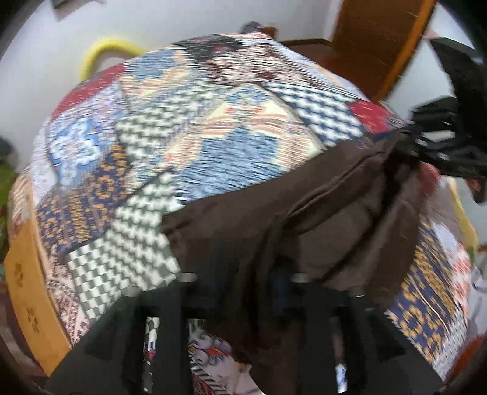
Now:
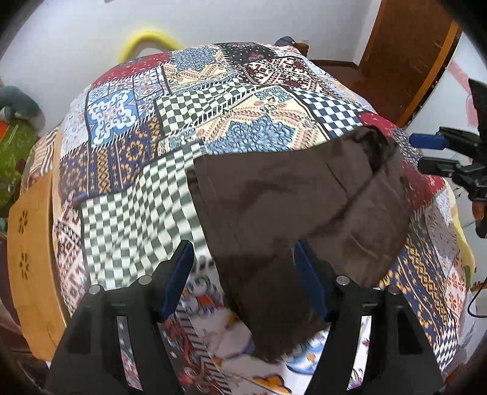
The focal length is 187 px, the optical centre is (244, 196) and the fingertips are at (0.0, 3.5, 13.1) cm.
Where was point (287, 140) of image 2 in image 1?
[271, 155]
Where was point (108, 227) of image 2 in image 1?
[99, 277]
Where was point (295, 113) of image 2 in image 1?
[275, 117]
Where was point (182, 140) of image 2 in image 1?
[150, 171]
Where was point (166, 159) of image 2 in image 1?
[137, 197]
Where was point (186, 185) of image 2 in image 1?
[164, 235]
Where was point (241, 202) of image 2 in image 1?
[227, 261]
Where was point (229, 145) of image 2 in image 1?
[203, 172]
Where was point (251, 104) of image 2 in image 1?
[222, 113]
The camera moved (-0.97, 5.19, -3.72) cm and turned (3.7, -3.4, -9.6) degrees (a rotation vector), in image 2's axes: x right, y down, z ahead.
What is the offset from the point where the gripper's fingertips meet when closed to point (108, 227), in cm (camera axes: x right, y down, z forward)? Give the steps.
Same point in image 1: (99, 277)
Lens distortion: too large to triangulate
Depth by eye ≈ 25.7 cm
Right of the camera ≈ -23.3 cm
Down from the camera ≈ 5.5 cm
From the fingertips = (right, down, depth) - fingertips = (-23.3, 5.5, 25.7) - (0.0, 3.5, 13.1) = (-23.3, 2.0, 12.6) cm
Between the fingers? no
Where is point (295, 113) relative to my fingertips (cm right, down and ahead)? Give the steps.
Same point in image 1: (275, 117)
Lens distortion: too large to triangulate
Depth by eye ≈ 26.2 cm
Right of the camera ≈ 7.9 cm
Down from the camera ≈ -12.8 cm
From the fingertips = (right, down, depth) - fingertips = (7.9, -12.8, 26.2) - (0.0, 3.5, 13.1) = (7.9, -16.3, 13.1) cm
Between the fingers? no
